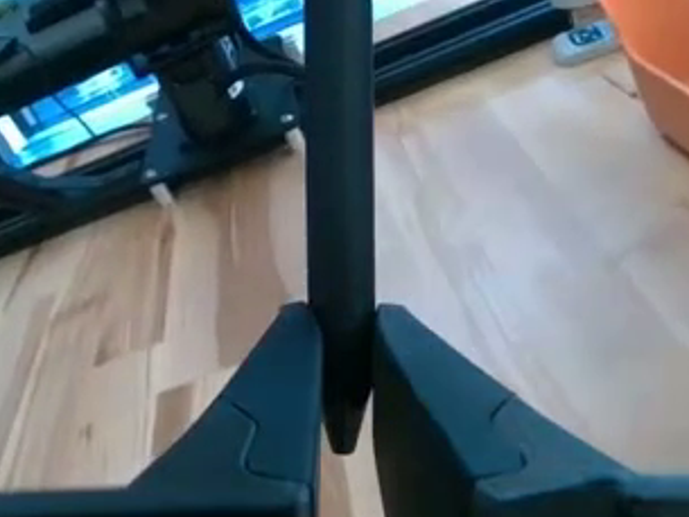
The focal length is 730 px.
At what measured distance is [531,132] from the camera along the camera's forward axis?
433mm

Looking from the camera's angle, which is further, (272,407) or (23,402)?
(23,402)

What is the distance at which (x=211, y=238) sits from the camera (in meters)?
0.46

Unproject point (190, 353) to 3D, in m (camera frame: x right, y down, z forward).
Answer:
(-0.080, 0.049, 0.377)

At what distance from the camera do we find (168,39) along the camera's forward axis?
1.608 ft

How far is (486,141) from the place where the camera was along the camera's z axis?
0.44 metres

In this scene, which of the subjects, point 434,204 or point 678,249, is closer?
point 678,249

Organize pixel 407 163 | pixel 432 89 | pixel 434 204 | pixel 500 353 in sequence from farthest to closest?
1. pixel 432 89
2. pixel 407 163
3. pixel 434 204
4. pixel 500 353

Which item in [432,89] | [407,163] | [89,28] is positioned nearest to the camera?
[407,163]

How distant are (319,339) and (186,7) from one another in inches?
17.08

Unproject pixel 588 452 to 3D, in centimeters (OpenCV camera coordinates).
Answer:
(2.1, 1.7, 6.8)

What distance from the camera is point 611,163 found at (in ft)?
1.26

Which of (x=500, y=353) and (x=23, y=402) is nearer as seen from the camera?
(x=500, y=353)

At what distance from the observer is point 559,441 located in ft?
0.23

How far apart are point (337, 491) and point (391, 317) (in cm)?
19.5

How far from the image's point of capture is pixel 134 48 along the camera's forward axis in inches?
19.12

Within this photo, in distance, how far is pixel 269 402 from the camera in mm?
75

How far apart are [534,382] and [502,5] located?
360 mm

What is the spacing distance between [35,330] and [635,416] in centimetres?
34.7

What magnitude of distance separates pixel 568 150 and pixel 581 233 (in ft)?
0.24

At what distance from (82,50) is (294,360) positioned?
0.83 metres

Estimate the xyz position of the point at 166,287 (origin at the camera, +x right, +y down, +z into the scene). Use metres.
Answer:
(-0.108, 0.017, 0.434)

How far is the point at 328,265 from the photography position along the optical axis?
10.1 cm
